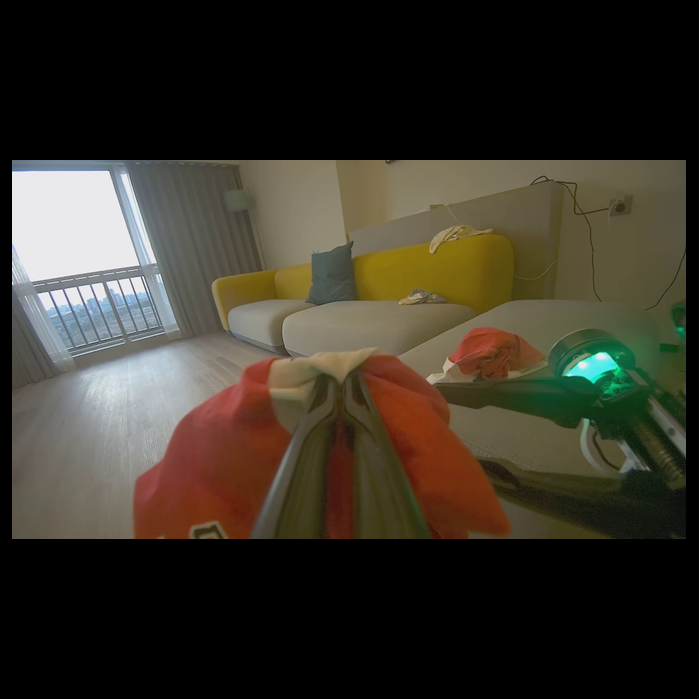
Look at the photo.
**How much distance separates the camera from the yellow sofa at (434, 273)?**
approximately 1.43 metres

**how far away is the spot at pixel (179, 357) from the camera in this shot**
approximately 2.39 metres

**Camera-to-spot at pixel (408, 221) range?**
approximately 1.78 metres

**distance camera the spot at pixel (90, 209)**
approximately 2.55 metres

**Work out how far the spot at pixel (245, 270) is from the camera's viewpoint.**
approximately 3.55 metres

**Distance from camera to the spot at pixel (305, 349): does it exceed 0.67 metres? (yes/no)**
yes

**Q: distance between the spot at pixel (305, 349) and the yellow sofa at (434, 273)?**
approximately 0.87 metres

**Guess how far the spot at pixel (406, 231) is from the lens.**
approximately 1.80 metres

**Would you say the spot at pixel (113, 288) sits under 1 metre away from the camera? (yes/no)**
no

